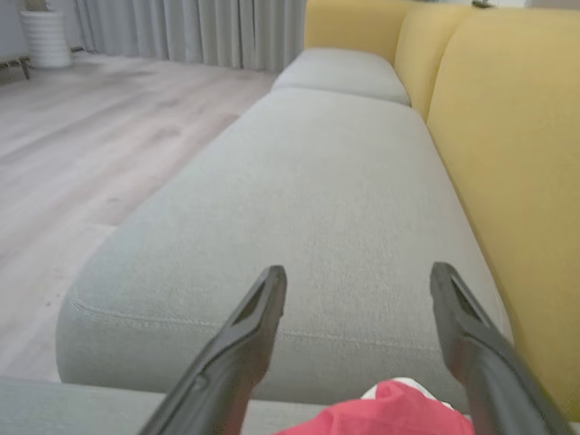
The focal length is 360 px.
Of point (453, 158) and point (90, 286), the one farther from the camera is point (453, 158).
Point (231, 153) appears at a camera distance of 739 mm.
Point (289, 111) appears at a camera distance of 1025 mm.
